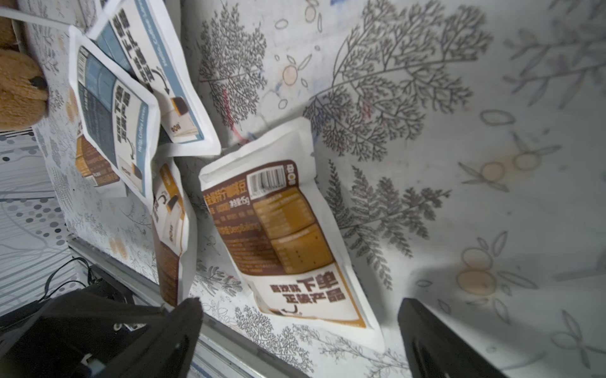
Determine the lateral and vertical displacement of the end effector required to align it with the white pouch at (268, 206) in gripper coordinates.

16 millimetres to the left and 35 millimetres up

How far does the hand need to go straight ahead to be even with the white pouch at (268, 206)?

25 millimetres

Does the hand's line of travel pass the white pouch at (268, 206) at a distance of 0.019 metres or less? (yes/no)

no

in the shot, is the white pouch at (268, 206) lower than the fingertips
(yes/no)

no

